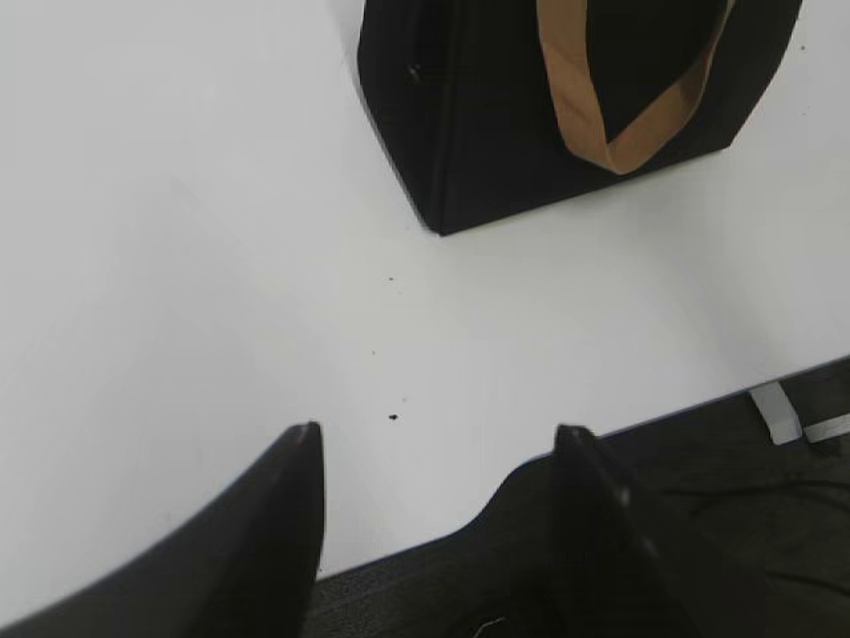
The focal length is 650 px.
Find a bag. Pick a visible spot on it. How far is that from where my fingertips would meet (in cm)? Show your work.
Where the fingertips would meet: at (439, 490), depth ~ 12.0 cm
Bag: at (511, 106), depth ~ 36.7 cm
Forward = object depth - fingertip depth = 36.7 - 12.0 = 24.7 cm
Right of the fingertips ~ 4.6 cm
Down from the fingertips ~ -14.2 cm
Distance = sqrt(forward**2 + right**2 + down**2) = sqrt(24.7**2 + 4.6**2 + (-14.2)**2) = 28.9 cm
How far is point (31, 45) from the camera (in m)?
0.485
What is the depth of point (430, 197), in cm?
40.9
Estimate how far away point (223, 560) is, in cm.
7.5
